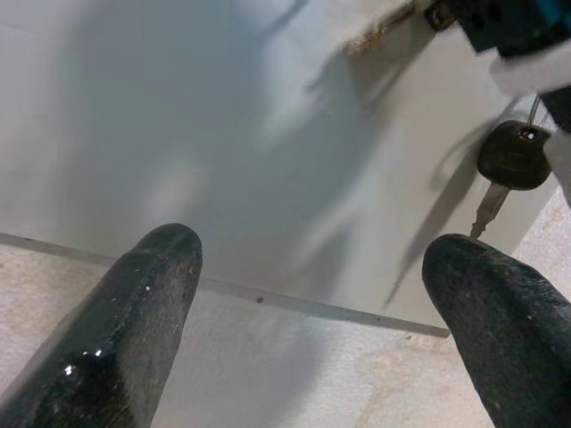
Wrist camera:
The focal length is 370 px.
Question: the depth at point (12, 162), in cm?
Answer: 14.3cm

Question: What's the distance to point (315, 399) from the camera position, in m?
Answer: 0.264m

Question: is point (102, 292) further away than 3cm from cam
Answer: yes

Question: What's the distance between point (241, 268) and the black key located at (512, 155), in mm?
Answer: 157mm

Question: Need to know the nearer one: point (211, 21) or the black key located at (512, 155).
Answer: point (211, 21)

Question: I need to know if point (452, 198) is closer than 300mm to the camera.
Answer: yes

